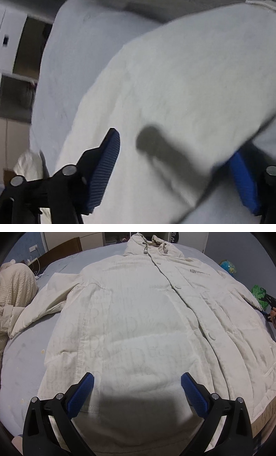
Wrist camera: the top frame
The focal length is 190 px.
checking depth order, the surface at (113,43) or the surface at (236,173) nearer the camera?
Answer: surface at (236,173)
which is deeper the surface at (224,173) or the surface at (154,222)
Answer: surface at (154,222)
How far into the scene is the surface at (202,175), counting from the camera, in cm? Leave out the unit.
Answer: 11
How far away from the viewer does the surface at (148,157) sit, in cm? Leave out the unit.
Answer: 13
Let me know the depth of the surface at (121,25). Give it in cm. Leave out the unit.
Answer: 27
